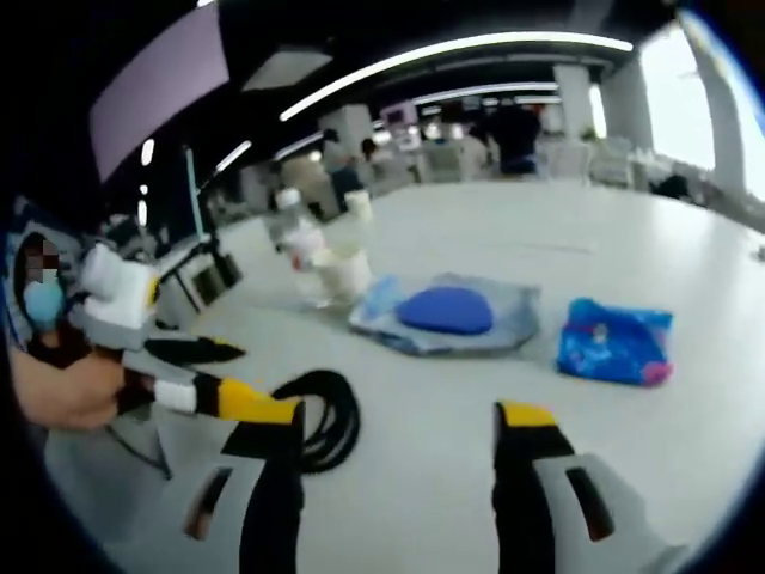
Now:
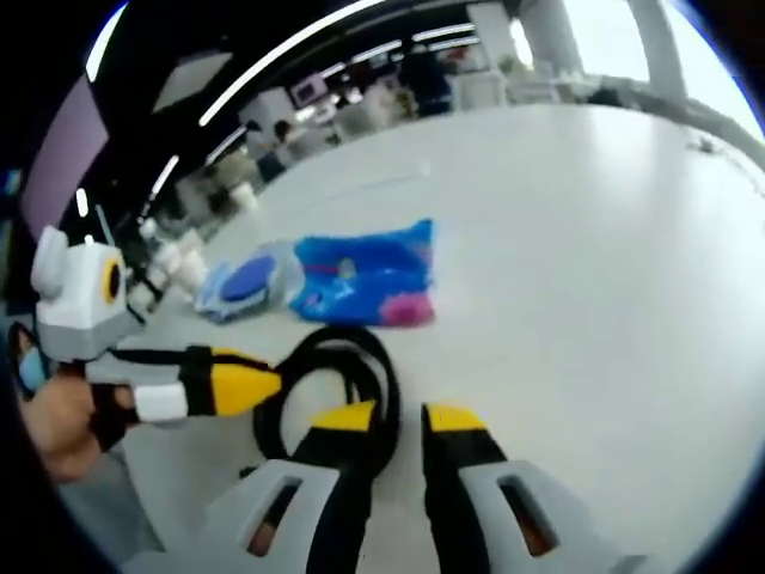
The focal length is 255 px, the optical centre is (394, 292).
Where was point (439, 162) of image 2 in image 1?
[599, 242]
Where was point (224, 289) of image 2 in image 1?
[405, 313]
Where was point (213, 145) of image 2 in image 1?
[286, 142]
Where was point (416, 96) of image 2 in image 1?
[502, 150]
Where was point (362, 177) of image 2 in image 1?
[526, 233]
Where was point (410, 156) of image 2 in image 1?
[564, 225]
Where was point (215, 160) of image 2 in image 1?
[283, 158]
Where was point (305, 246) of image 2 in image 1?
[579, 306]
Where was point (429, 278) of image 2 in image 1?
[666, 354]
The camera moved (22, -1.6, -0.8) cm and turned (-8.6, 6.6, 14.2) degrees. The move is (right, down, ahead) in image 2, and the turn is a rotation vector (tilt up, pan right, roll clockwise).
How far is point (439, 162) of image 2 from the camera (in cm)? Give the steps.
Match in image 1: (599, 242)
Lens distortion: too large to triangulate
Depth by eye ≈ 36.9 cm
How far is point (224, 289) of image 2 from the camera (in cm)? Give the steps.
Match in image 1: (405, 313)
Lens distortion: too large to triangulate
Depth by eye ≈ 30.1 cm
